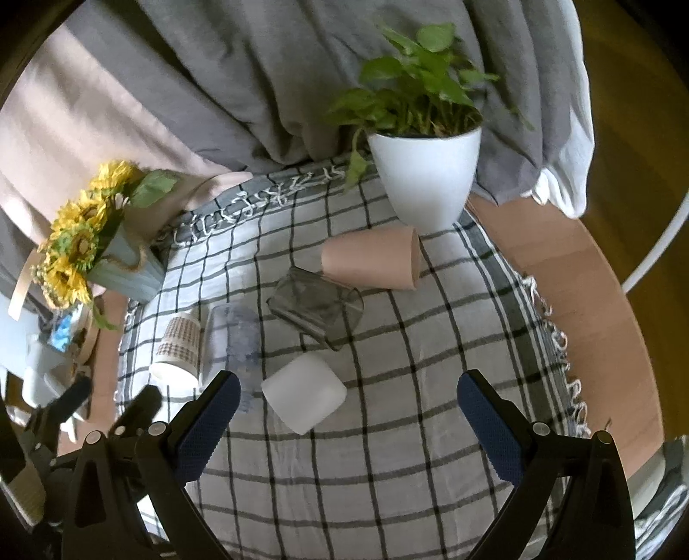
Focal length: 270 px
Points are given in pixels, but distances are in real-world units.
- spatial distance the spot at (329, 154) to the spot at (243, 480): 50.8 centimetres
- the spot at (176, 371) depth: 28.1 centimetres
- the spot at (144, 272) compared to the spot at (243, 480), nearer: the spot at (243, 480)
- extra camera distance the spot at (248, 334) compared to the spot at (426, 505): 14.3 centimetres
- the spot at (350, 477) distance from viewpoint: 22.6 centimetres
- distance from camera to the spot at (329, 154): 41.6 centimetres
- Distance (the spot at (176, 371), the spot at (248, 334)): 11.4 centimetres
